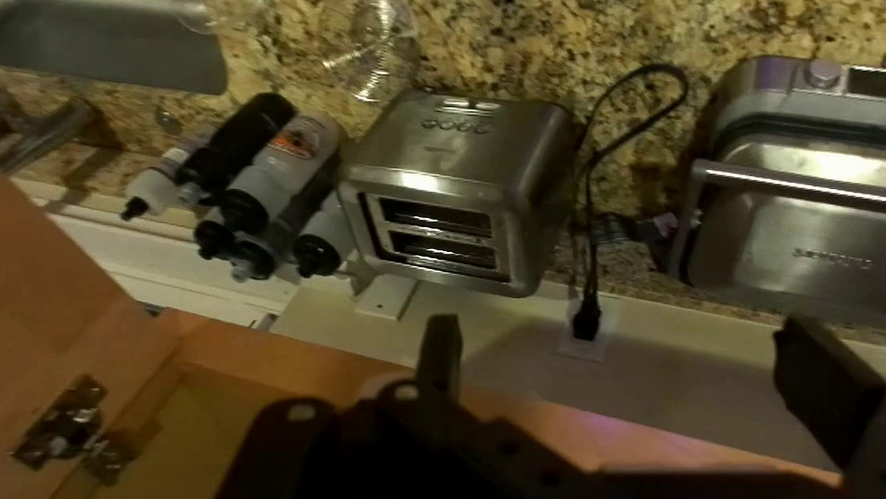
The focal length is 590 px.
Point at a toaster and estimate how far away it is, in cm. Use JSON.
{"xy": [459, 167], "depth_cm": 68.7}
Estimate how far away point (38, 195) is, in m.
1.08
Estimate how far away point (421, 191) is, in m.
0.68
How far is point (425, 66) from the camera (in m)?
0.79
